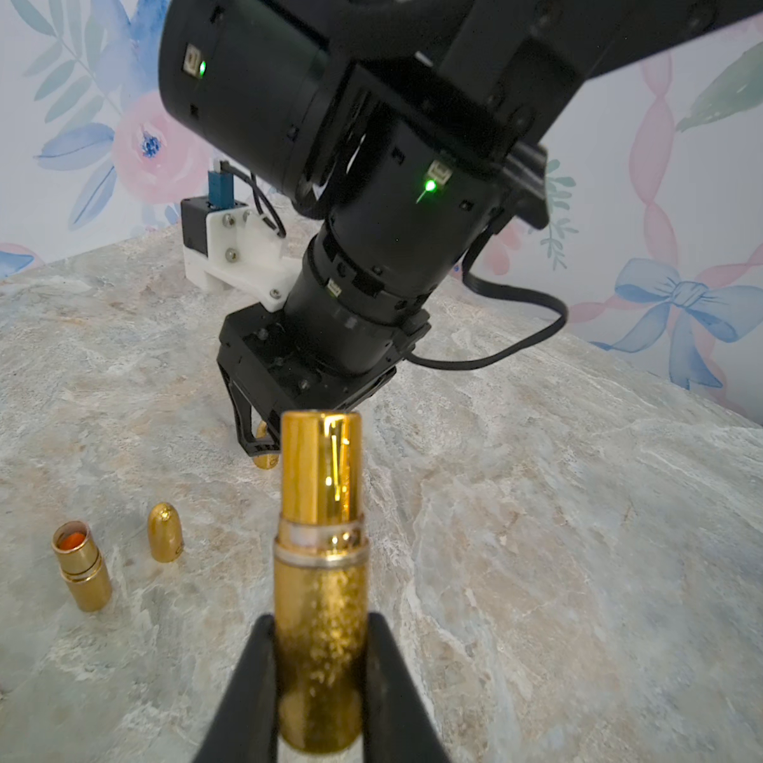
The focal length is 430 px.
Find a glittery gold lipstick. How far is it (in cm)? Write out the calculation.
Location: (319, 542)
Opposite edges: (274, 582), (367, 582)
Size in pixels = 367 - 274 = 93 px
Real size ≈ 1.6 cm
Distance = focal length · real size / size in pixels = 430 · 1.6 / 93 = 7.4 cm
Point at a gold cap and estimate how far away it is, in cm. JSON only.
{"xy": [166, 544], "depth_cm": 25.3}
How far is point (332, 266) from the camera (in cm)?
18.4
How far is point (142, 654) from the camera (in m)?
0.23
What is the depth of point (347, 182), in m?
0.17
